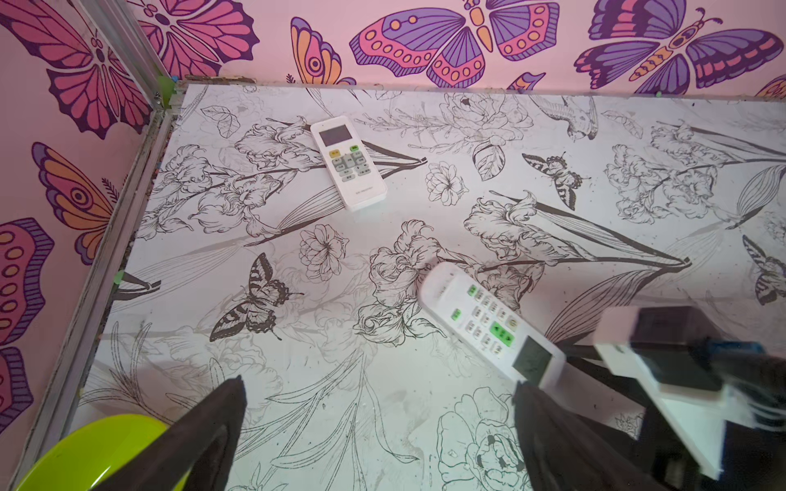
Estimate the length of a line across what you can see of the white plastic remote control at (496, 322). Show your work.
Actual size ≈ 5.3 cm
Edges: (475, 349), (508, 308)
Apparent size = √((508 − 475)² + (349 − 308)²) = 53 px
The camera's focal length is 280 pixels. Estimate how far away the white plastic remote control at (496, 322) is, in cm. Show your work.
Depth = focal length × actual size / apparent size = 280 × 5.3 / 53 = 28.0 cm
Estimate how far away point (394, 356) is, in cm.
26.8
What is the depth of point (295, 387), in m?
0.250
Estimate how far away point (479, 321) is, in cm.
27.0
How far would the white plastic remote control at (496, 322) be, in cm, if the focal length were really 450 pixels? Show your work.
Depth = focal length × actual size / apparent size = 450 × 5.3 / 53 = 45.0 cm
